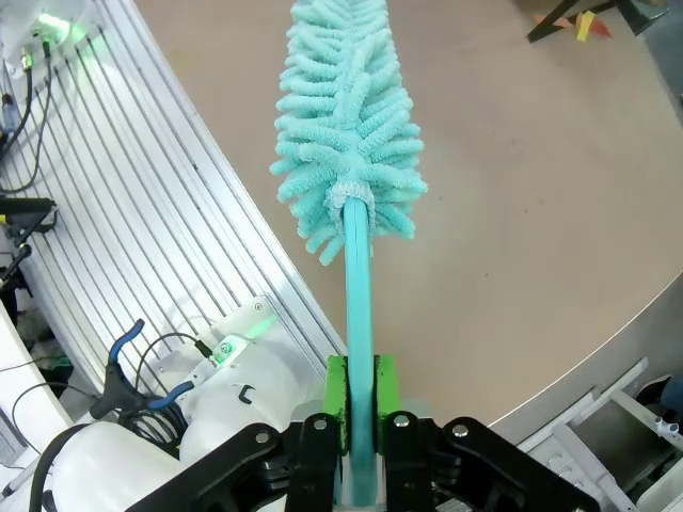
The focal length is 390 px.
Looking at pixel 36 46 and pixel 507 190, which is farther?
pixel 36 46

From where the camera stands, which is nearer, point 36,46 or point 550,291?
point 550,291

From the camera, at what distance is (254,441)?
0.093m

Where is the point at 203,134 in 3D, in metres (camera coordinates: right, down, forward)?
(-0.189, -0.198, 0.544)

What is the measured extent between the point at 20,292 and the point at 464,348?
779 millimetres

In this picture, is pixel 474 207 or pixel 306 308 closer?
pixel 474 207

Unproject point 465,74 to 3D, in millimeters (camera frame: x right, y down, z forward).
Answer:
(153, -216, 382)

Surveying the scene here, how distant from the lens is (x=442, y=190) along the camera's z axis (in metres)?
0.406

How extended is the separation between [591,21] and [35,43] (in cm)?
88.7

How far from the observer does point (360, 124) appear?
0.506 ft

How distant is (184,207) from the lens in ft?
1.838

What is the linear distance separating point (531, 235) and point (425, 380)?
21.0 centimetres

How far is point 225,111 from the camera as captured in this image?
418mm

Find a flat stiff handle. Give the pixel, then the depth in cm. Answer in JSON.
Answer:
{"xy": [360, 309], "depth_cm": 13.3}

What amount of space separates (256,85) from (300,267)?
0.714 feet

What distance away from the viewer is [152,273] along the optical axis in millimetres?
579

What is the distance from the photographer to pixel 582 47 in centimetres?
35.0

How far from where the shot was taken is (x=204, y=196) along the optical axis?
0.556m
